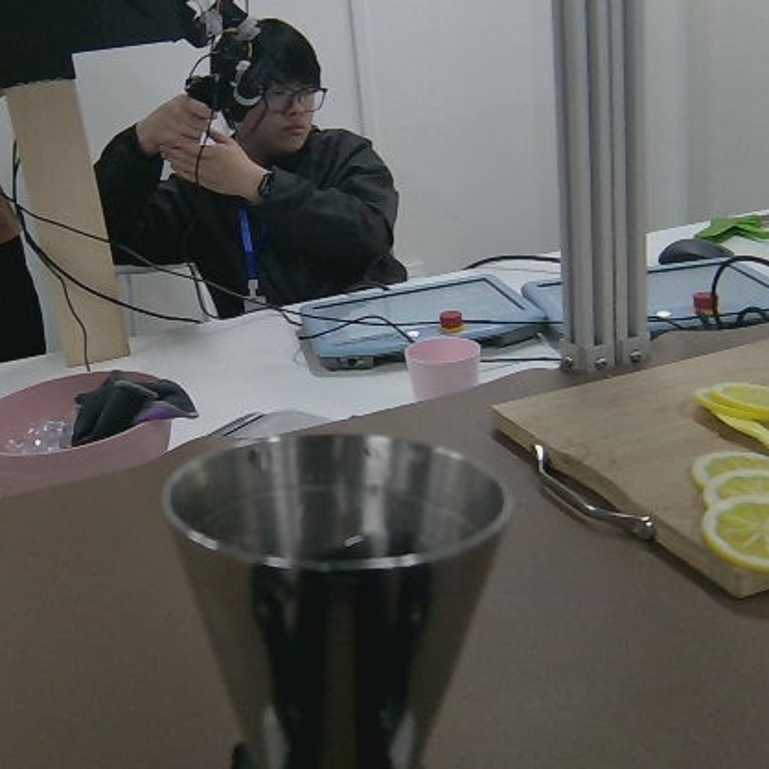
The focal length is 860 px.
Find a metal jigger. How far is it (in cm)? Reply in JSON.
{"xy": [322, 528], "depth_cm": 14.6}
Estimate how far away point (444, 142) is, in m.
2.76
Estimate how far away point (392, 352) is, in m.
1.06
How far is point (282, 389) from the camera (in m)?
1.05
